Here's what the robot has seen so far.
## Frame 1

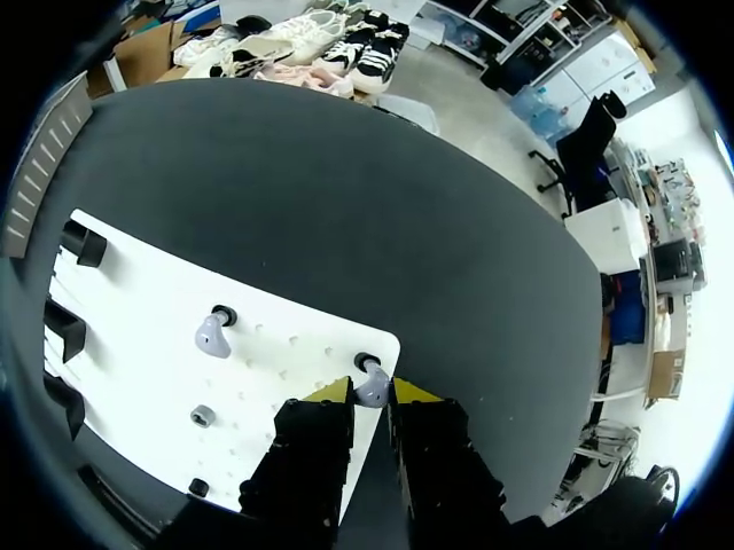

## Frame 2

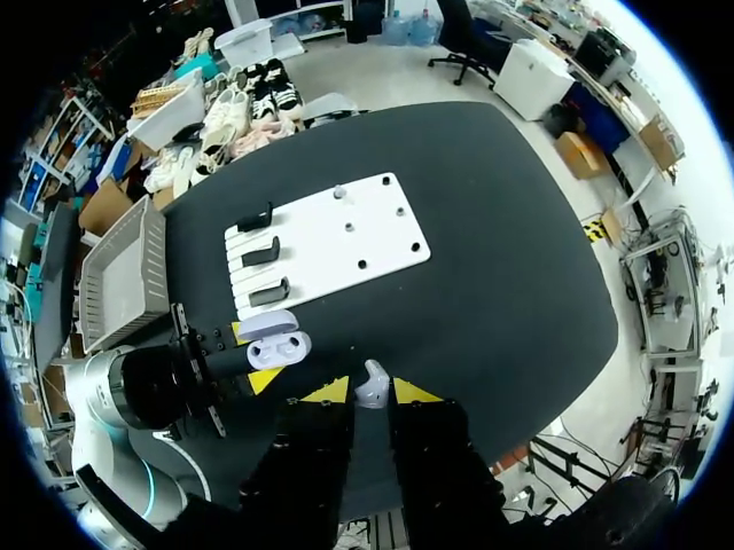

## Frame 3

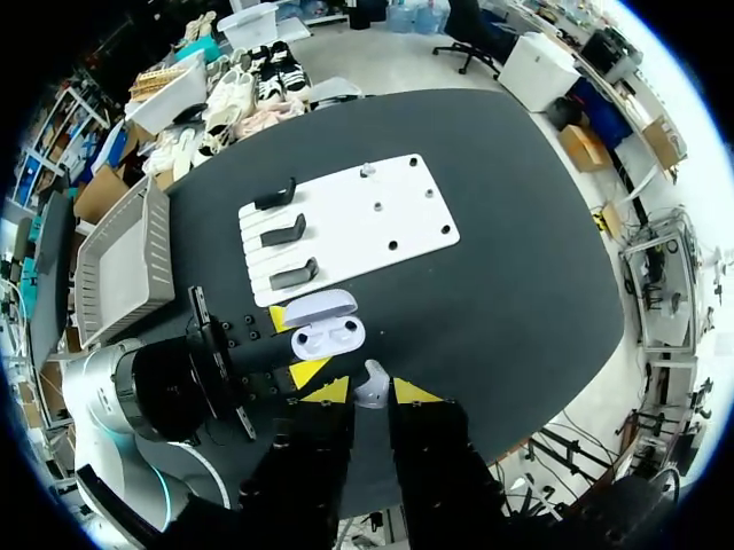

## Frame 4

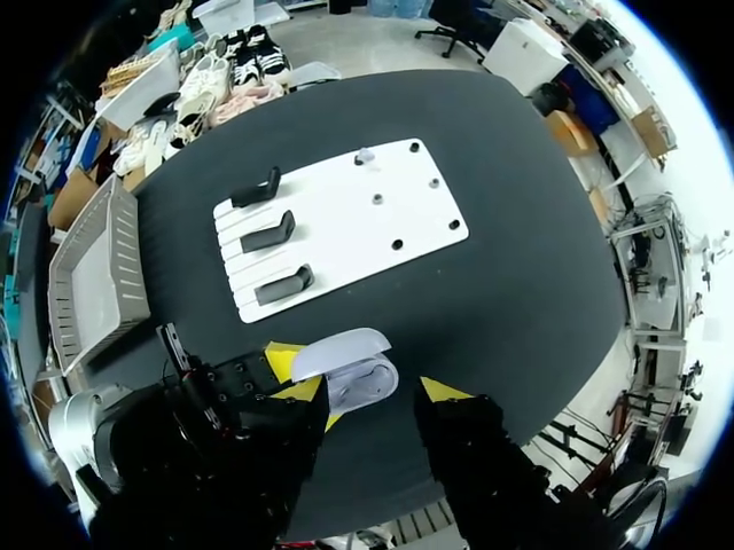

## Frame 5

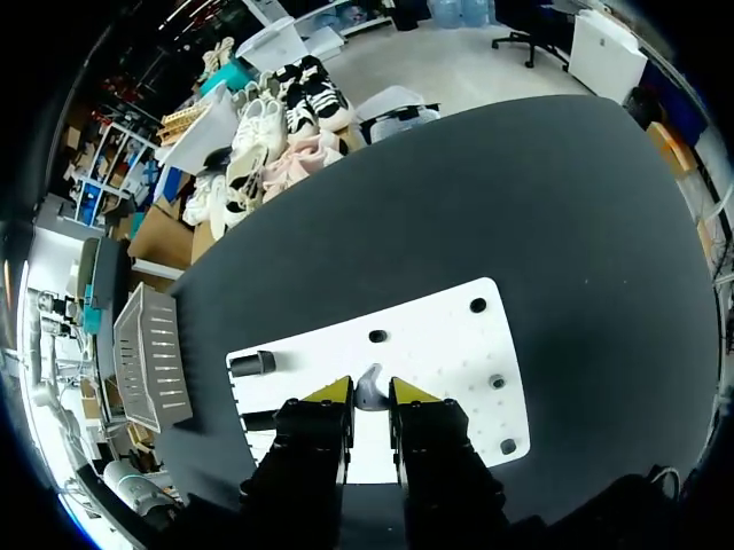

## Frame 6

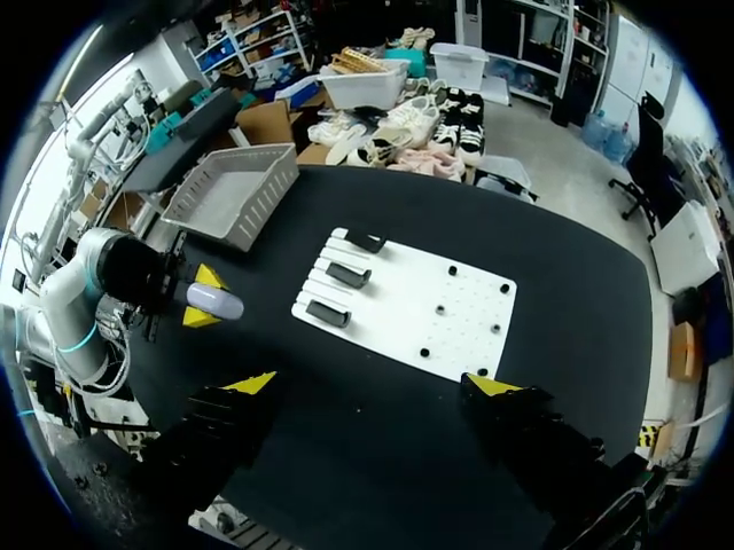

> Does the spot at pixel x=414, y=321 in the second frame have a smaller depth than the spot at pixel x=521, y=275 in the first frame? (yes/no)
No
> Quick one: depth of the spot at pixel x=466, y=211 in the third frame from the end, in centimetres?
29.9cm
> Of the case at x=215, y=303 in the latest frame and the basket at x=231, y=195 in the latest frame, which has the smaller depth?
The case
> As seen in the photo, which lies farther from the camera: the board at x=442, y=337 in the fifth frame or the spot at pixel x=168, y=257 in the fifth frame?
The spot at pixel x=168, y=257 in the fifth frame
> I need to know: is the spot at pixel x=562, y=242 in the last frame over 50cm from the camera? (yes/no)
No
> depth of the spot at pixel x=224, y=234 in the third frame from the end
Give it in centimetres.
25.4cm
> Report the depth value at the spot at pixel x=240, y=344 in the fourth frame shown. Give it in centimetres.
25.7cm
